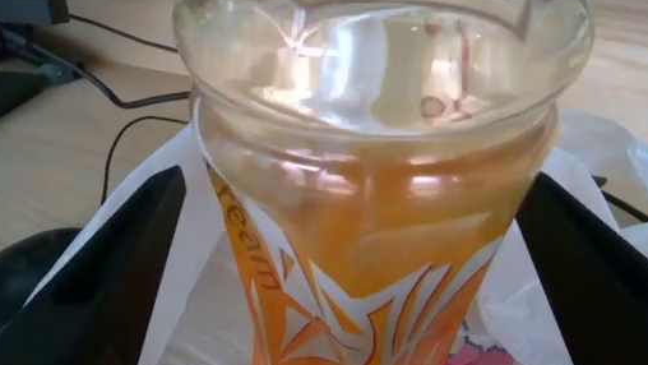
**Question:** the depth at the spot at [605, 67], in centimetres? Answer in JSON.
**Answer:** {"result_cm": 31.8}

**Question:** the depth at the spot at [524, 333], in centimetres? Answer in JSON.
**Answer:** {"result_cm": 19.6}

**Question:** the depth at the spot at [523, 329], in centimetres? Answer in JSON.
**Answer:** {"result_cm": 19.7}

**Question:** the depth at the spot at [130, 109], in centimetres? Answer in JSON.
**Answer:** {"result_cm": 40.0}

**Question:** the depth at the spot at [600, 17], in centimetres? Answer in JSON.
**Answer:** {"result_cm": 30.2}

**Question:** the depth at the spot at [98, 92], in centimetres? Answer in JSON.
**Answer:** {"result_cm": 42.5}

